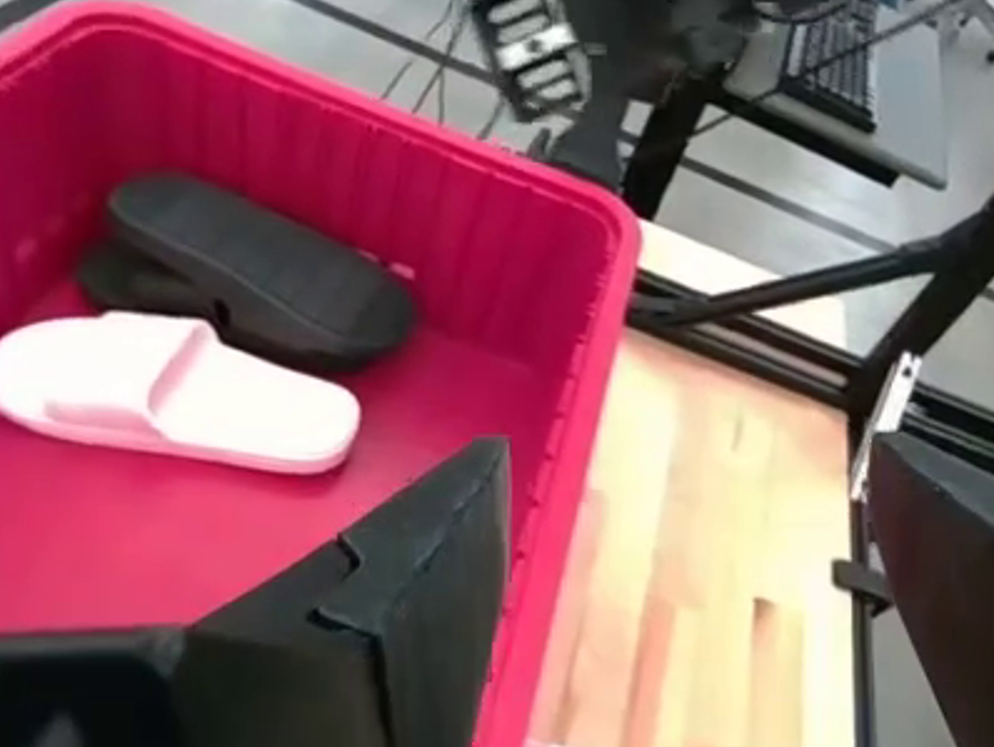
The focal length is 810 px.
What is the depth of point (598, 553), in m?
0.654
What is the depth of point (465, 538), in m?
0.080
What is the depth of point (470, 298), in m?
0.700
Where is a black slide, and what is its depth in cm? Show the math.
Position in the image: (208, 258)
Edge pixels: (232, 343), (272, 214)
Size in the image = √((272 − 232)² + (343 − 214)²) = 135 px
Physical size ≈ 10.7 cm
Depth = focal length × physical size / size in the image = 810 × 10.7 / 135 = 64.2 cm
